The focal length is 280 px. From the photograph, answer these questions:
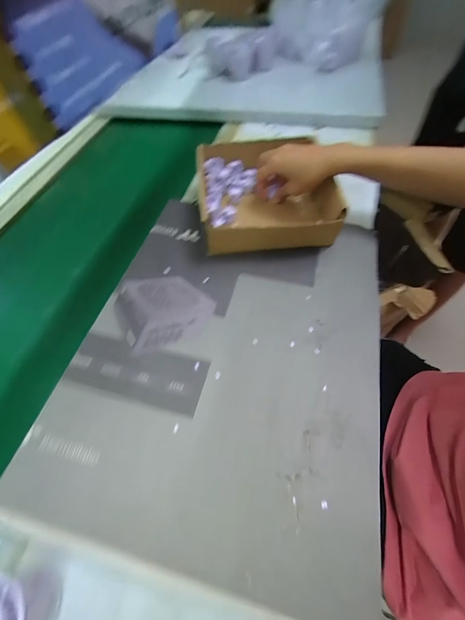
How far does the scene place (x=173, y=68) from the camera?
28.39 inches

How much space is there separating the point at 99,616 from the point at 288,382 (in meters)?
0.27

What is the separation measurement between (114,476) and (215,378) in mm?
143

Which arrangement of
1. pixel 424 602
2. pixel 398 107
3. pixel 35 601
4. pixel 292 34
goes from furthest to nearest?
pixel 398 107 > pixel 292 34 > pixel 424 602 > pixel 35 601

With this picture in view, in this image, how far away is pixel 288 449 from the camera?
1.015ft

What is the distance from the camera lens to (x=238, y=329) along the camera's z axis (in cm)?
37.5

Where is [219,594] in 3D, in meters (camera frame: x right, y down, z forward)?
(-0.011, 0.240, 0.240)

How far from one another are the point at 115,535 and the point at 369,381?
302mm

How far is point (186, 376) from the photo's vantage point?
34.7 cm

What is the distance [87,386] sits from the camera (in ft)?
1.11

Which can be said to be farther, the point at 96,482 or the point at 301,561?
the point at 96,482

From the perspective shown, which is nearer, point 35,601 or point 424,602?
point 35,601

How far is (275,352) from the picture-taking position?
361 millimetres

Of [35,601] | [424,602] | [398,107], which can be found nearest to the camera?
[35,601]

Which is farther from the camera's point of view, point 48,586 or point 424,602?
point 424,602

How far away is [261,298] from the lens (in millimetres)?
402

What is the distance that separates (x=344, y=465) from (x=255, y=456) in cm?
9.2

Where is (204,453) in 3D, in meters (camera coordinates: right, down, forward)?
(-0.031, 0.156, 0.308)

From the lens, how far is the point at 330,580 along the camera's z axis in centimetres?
24.0

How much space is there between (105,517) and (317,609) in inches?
7.82

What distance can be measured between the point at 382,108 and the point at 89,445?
4.248 feet

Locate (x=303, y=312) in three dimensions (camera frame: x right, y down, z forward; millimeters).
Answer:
(98, 3, 391)

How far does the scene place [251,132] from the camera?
0.70 meters
